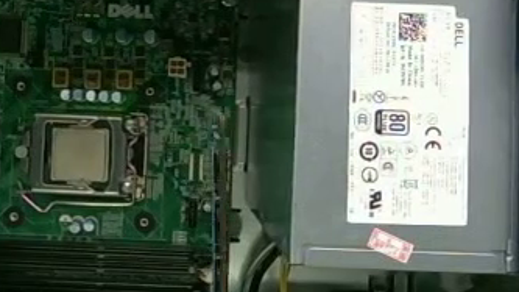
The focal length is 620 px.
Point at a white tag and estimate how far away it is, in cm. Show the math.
Location: (409, 50)
Edge pixels: (407, 223), (410, 5)
Size in pixels = sqrt((410 - 407)**2 + (223 - 5)**2) = 218 px
Actual size ~ 7.7 cm
Depth = focal length * actual size / size in pixels = 620 * 7.7 / 218 = 21.9 cm
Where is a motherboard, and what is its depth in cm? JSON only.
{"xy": [21, 152], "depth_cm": 35.2}
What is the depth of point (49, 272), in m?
0.35
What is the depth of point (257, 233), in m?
0.36
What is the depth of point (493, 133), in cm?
21.7
